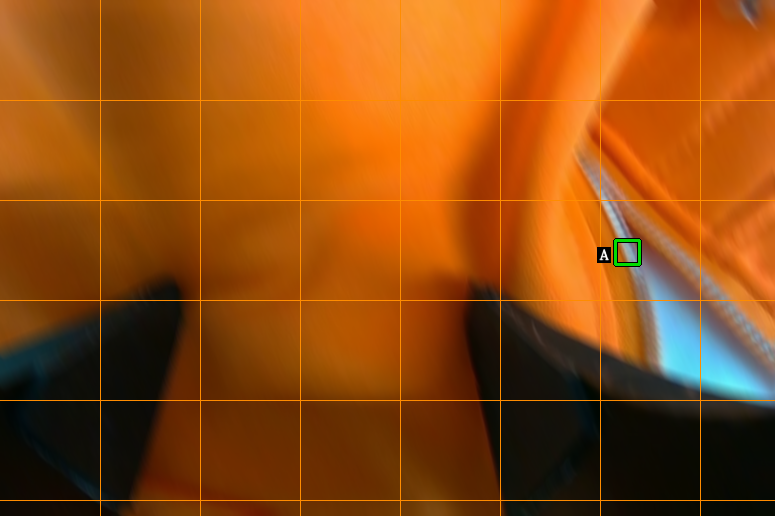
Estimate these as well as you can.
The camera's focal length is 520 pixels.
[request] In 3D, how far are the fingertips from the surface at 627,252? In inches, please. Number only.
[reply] 3.4
